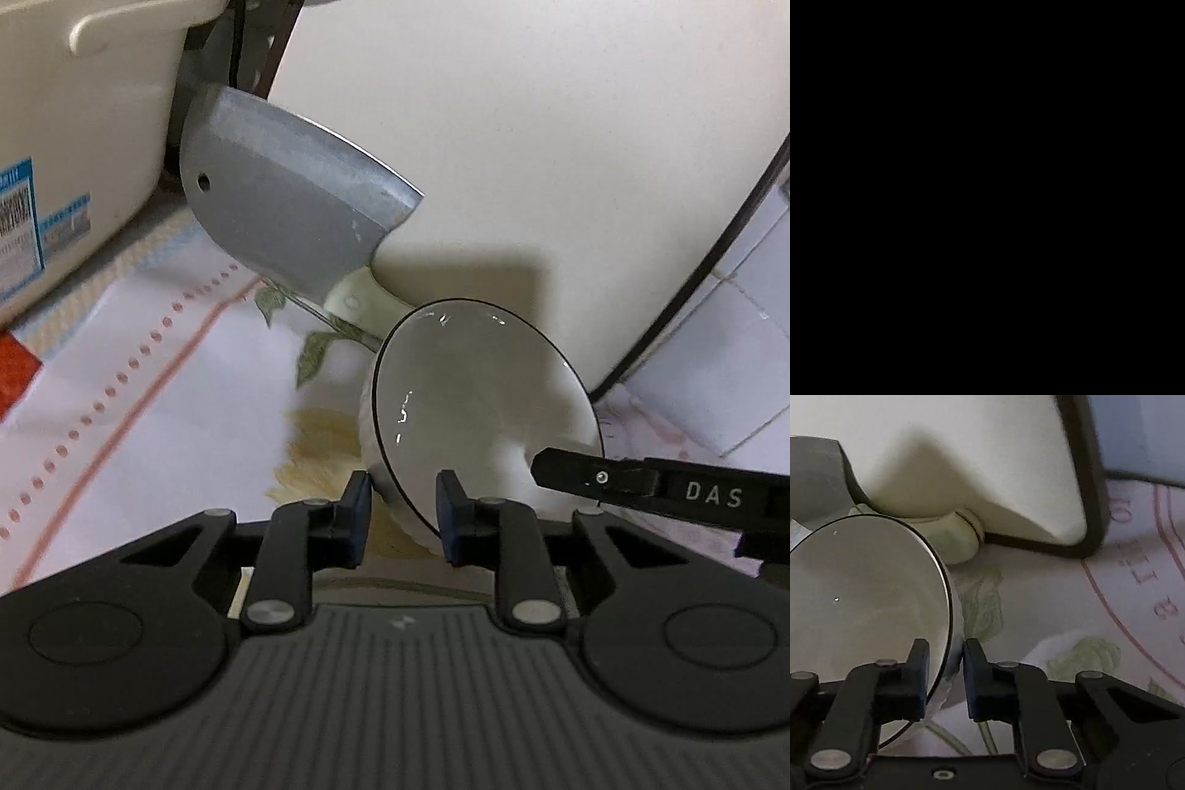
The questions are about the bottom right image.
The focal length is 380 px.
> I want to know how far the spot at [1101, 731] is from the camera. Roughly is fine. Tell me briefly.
Close to 8 centimetres.
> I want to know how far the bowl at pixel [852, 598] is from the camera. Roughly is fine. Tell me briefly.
Close to 18 centimetres.
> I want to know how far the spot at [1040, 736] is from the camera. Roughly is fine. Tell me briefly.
Close to 7 centimetres.
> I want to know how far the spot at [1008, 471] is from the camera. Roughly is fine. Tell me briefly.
Close to 18 centimetres.
